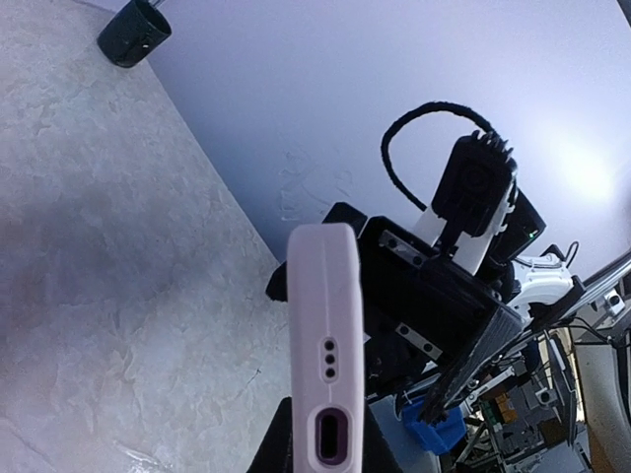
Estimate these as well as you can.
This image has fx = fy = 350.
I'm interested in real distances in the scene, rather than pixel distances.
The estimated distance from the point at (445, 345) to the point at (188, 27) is 69 cm.
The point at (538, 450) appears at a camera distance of 252 cm.
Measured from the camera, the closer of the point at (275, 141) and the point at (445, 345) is the point at (445, 345).
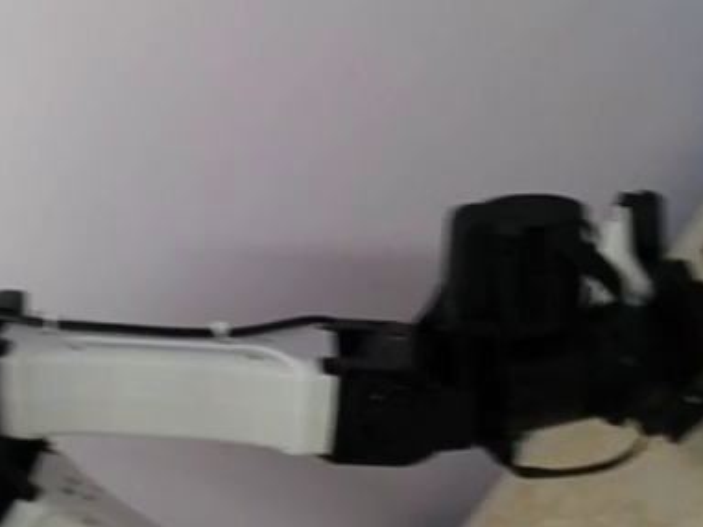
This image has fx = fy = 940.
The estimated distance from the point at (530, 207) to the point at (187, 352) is 19 cm.
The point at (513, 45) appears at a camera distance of 77 cm.
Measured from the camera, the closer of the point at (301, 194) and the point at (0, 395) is the point at (0, 395).
